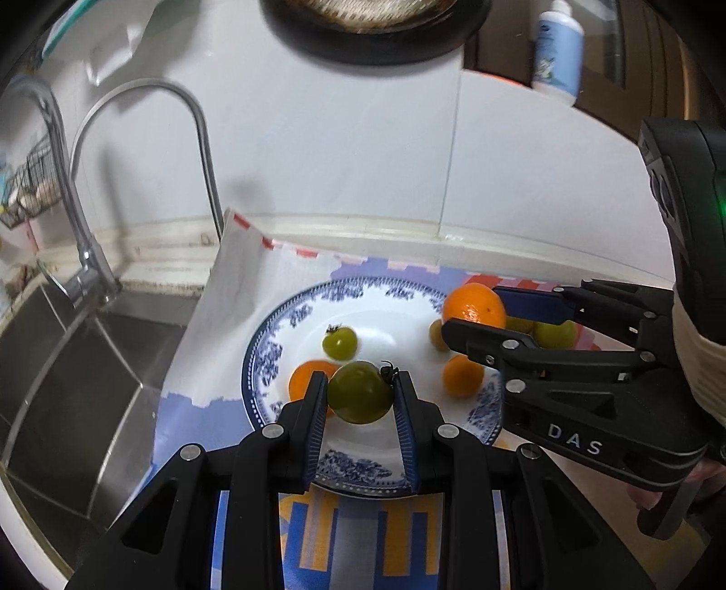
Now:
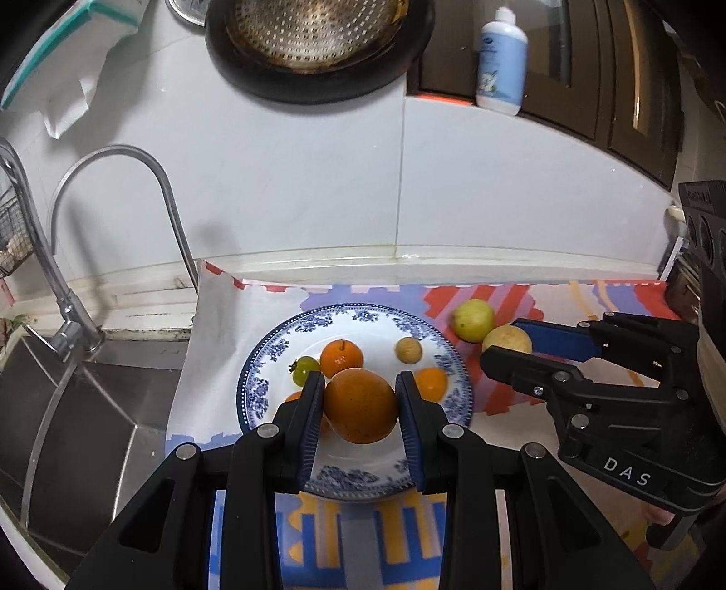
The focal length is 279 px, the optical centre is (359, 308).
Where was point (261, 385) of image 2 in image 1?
[274, 349]
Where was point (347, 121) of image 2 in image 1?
[400, 86]
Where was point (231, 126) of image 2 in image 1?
[278, 81]
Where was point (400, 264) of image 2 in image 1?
[443, 245]
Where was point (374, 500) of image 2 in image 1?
[381, 498]
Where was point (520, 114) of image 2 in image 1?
[575, 106]
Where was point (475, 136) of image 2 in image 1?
[531, 119]
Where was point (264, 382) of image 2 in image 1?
[278, 347]
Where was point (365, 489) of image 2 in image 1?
[374, 483]
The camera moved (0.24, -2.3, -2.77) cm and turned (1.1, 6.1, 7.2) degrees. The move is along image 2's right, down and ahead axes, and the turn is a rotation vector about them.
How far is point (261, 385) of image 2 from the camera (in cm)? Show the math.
Same point in image 1: (274, 349)
Lens distortion: too large to triangulate
Estimated depth ≈ 24.6 cm
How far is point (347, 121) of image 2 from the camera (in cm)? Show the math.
Same point in image 1: (400, 86)
Lens distortion: too large to triangulate
Estimated depth ≈ 24.4 cm
